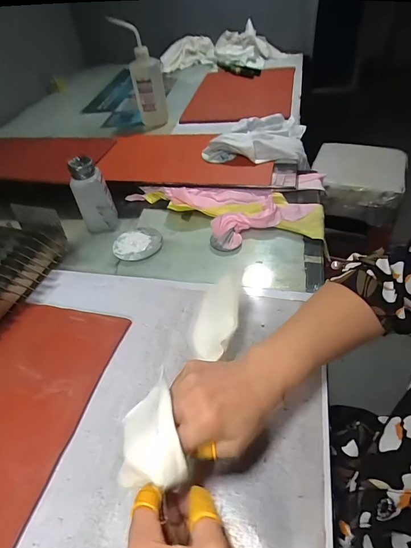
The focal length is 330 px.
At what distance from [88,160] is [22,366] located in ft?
1.100

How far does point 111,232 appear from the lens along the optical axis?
61.0 cm

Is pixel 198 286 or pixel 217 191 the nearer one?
pixel 198 286

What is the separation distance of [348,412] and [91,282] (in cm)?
42.5

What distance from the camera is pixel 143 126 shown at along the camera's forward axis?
89.9 cm

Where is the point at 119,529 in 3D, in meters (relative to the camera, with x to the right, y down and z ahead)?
(-0.075, 0.224, 0.287)

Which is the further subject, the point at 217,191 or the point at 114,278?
the point at 217,191

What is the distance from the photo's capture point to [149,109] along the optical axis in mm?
839

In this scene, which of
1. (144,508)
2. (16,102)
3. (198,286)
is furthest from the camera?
(16,102)

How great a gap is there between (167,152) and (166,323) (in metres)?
0.596

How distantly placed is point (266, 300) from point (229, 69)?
102.9 cm

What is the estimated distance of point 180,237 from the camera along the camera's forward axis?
579mm

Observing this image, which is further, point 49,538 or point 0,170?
point 0,170

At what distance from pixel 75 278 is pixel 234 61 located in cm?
104.5

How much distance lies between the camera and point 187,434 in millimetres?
244

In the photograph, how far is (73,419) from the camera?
359mm

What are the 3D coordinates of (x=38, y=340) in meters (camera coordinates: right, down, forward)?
(-0.220, 0.087, 0.431)

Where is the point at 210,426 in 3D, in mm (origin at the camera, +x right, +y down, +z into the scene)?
(4, 113, 243)

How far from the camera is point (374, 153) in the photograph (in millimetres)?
1125

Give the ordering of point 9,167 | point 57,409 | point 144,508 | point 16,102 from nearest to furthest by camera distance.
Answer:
point 144,508 → point 57,409 → point 9,167 → point 16,102

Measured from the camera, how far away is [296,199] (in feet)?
2.083

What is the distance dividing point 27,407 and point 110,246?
293 millimetres

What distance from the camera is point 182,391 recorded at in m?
0.265
